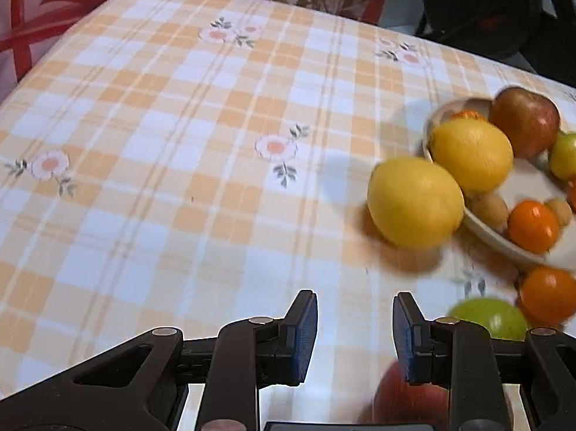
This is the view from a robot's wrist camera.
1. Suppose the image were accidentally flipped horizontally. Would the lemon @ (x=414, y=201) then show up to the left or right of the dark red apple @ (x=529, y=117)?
Right
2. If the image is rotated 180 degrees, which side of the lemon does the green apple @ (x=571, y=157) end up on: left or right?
Left
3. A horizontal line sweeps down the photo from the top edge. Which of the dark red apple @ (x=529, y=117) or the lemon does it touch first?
The dark red apple
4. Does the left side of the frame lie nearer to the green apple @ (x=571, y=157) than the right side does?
No
